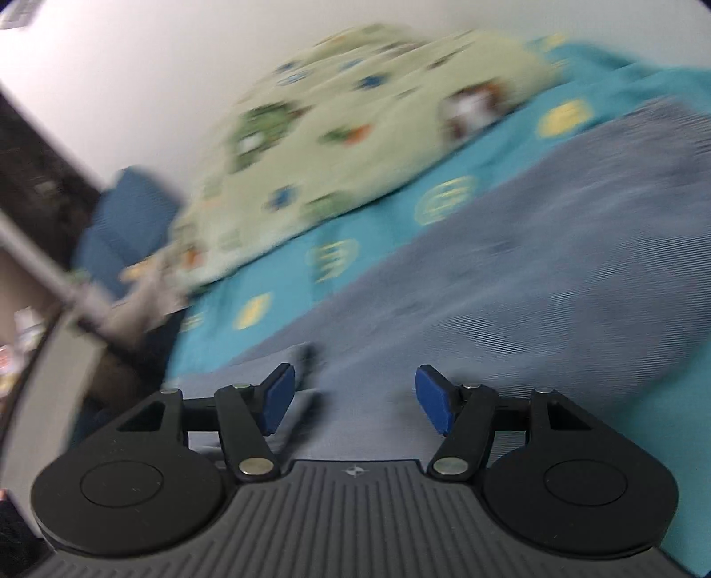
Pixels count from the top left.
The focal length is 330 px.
Query: Give me the depth of the spot at pixel (485, 42). Round it.
Result: 14 inches
Query: Give me the depth of the spot at pixel (102, 299). Round it.
Result: 57 inches
Query: Give me the depth of the spot at pixel (408, 24). Round it.
Result: 32 inches
Query: Give me the depth of the spot at pixel (81, 234). Round it.
Result: 50 inches
Query: Give me the depth of the spot at pixel (573, 371). Round it.
Result: 5 inches
Query: Give me the depth of the spot at pixel (253, 98). Round it.
Result: 25 inches
